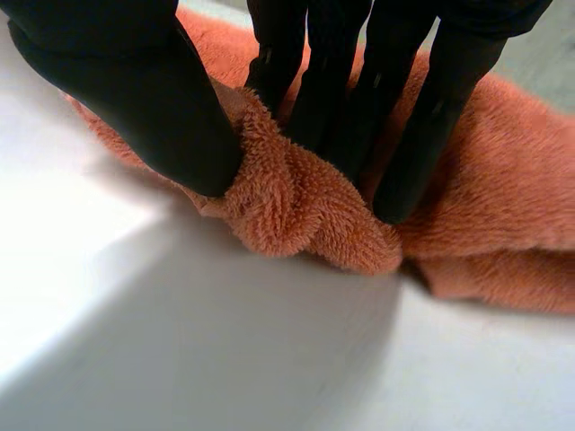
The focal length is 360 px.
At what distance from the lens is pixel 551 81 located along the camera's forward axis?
1.733ft

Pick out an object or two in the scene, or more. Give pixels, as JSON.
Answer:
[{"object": "towel", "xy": [296, 197]}]

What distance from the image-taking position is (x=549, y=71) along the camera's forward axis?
0.523m
